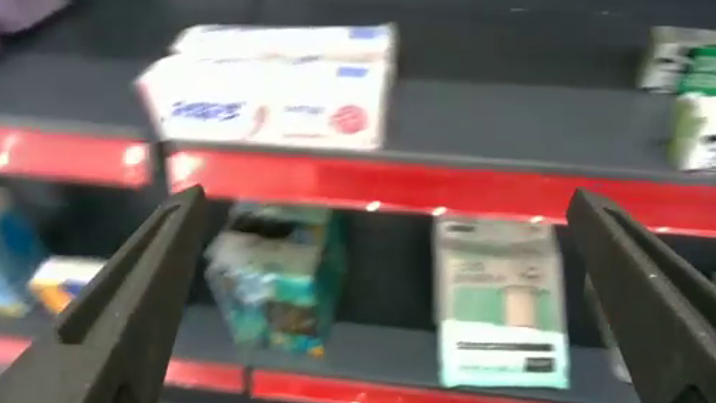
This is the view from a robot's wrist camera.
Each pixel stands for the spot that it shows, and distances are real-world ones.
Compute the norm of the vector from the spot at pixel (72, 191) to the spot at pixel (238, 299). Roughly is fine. 19 inches.
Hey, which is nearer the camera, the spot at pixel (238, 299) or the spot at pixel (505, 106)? The spot at pixel (505, 106).
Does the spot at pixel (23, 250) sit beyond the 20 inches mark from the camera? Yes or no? Yes.
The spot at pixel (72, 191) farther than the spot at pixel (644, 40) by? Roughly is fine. 13 inches.
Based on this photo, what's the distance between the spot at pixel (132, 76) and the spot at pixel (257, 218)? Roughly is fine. 9 inches.
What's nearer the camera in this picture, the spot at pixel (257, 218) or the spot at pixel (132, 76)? The spot at pixel (132, 76).
